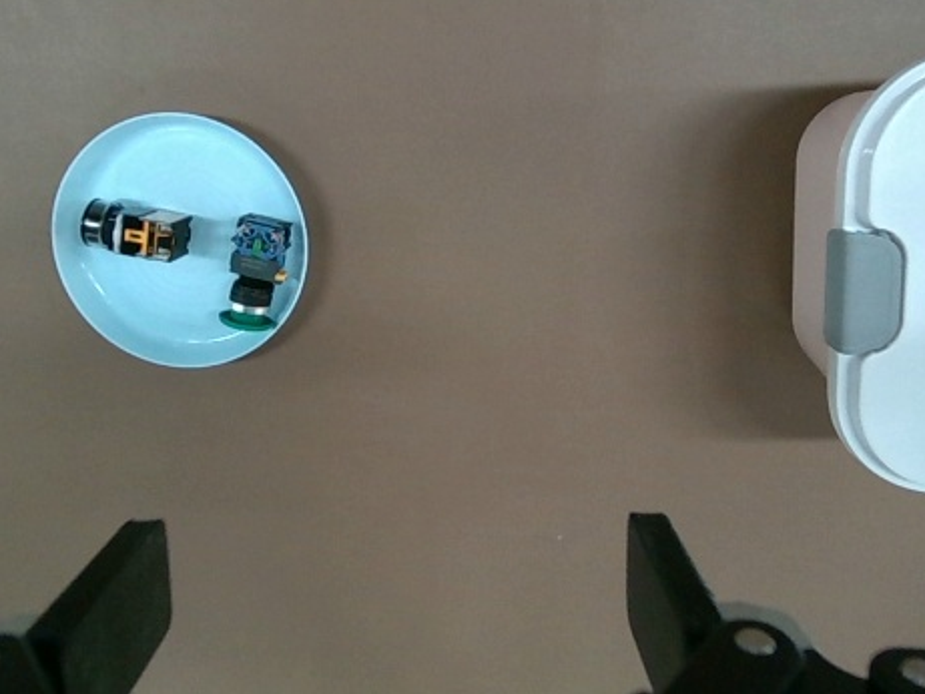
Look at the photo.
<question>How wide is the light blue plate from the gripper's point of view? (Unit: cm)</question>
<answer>about 18.2 cm</answer>
